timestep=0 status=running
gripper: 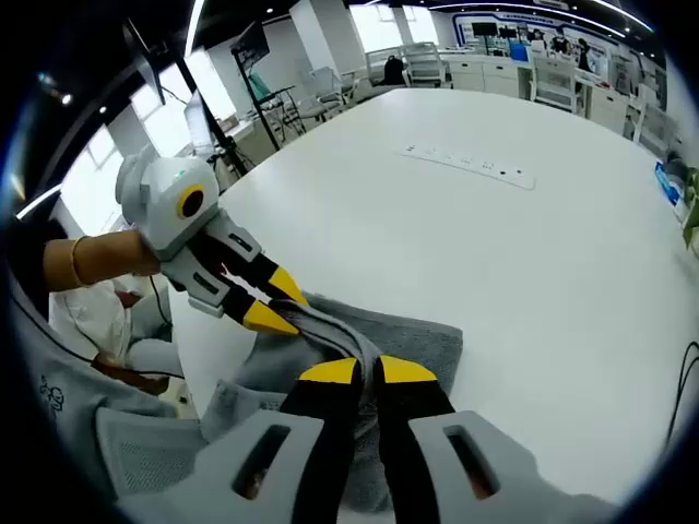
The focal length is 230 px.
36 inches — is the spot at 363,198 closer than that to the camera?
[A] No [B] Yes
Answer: [B]
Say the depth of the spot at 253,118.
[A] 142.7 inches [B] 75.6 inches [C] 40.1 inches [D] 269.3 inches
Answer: [B]
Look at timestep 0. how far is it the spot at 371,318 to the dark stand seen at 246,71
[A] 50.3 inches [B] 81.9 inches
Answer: [B]
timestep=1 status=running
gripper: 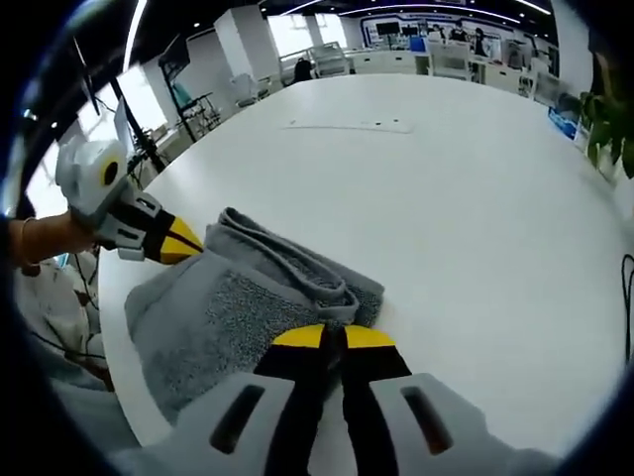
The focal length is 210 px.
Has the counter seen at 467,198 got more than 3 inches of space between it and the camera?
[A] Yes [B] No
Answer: [A]
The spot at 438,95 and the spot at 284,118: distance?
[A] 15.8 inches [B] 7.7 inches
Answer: [A]
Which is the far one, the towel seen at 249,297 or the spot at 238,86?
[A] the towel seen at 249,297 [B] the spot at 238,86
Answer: [B]
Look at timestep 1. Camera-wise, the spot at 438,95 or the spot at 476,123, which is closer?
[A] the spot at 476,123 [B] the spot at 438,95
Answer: [A]
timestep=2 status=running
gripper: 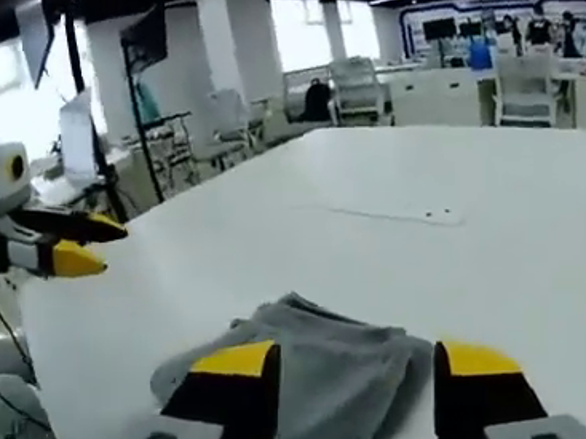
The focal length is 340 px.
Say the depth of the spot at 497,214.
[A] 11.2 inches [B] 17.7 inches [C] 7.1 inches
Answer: [B]
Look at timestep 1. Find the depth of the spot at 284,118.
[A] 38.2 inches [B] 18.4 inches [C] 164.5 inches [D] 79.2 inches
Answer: [B]
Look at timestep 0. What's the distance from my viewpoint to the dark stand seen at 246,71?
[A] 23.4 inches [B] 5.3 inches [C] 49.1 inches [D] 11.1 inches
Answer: [C]
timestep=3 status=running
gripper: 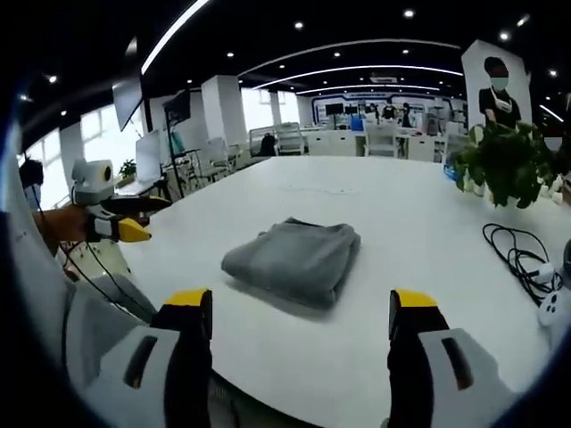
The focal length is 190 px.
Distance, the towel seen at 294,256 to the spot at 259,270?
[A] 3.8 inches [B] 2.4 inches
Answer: [B]
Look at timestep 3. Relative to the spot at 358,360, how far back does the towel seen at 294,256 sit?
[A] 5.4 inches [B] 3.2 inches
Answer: [A]
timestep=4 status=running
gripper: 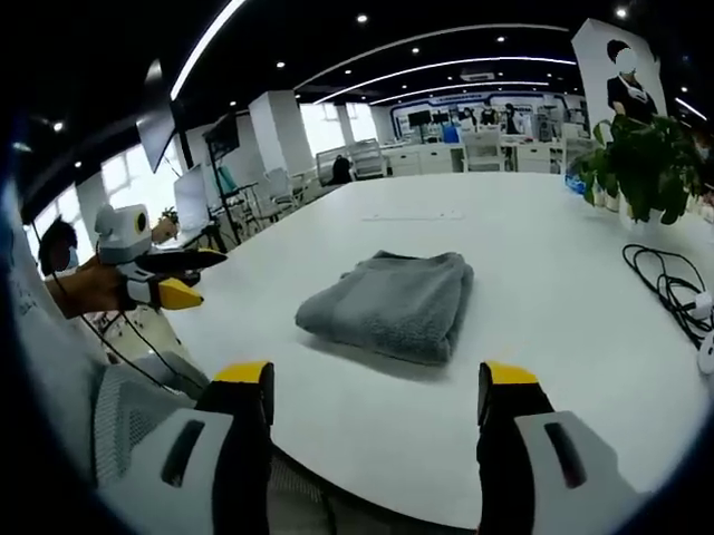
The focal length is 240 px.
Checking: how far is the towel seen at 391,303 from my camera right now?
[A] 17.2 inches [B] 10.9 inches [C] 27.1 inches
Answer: [B]
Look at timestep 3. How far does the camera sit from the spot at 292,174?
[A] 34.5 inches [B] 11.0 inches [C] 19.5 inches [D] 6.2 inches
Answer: [A]
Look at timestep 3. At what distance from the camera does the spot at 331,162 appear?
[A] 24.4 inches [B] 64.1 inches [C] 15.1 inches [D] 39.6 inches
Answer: [D]
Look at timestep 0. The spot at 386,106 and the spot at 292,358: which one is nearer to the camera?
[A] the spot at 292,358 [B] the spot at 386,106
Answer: [A]
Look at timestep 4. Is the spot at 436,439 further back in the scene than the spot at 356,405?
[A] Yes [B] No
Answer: [B]
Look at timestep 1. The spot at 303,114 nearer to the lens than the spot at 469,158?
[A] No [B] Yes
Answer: [A]
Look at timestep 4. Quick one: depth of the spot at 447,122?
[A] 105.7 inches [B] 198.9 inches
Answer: [B]
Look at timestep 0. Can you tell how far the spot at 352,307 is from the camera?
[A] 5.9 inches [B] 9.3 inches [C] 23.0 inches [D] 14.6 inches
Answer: [B]
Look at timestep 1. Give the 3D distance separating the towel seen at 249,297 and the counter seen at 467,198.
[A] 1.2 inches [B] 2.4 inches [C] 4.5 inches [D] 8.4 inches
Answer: [D]
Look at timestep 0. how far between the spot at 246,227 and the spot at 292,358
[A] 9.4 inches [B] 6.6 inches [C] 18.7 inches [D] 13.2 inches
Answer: [D]
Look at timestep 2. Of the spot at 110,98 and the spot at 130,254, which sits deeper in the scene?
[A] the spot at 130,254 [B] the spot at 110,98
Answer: [B]
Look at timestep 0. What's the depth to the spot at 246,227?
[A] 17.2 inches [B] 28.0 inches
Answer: [A]
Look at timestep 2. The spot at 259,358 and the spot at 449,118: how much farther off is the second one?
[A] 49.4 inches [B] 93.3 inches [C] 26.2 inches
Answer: [B]
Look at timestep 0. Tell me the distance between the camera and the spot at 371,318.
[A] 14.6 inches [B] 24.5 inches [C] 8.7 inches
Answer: [C]
